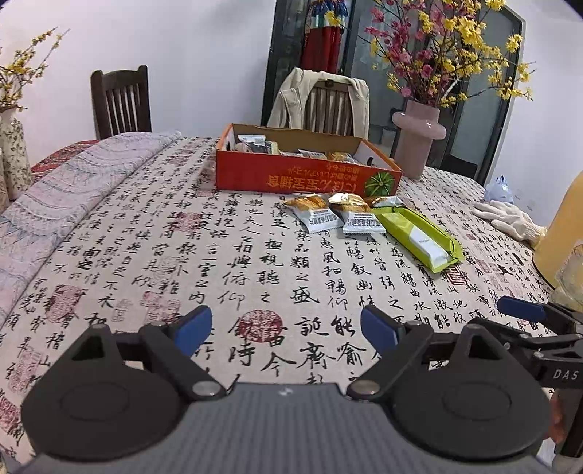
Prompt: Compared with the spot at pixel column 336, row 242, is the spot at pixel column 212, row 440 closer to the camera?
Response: Yes

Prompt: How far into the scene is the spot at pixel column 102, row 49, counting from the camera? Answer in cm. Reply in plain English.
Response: From the viewpoint of this photo, the spot at pixel column 102, row 49 is 61.8 centimeters away.

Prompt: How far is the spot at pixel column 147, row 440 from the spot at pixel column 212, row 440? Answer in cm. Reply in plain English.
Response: The direct distance between the spot at pixel column 147, row 440 and the spot at pixel column 212, row 440 works out to 1.4 centimeters.

